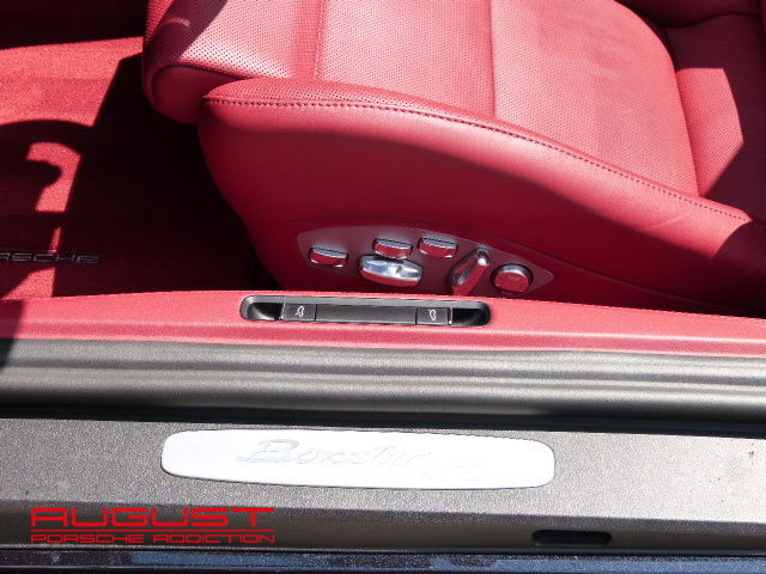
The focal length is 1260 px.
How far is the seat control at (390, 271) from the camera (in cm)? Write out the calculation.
Endpoints: (359, 268), (421, 276)
Real size ≈ 5.9 cm
Size in the image = √((421 - 359)² + (276 - 268)²) = 63 px
Depth = focal length · real size / size in the image = 1260 · 5.9 / 63 = 118.0 cm
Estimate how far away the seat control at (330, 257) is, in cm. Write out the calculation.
Endpoints: (308, 254), (347, 260)
Real size ≈ 3.7 cm
Size in the image = √((347 - 308)² + (260 - 254)²) = 39 px
Depth = focal length · real size / size in the image = 1260 · 3.7 / 39 = 119.5 cm
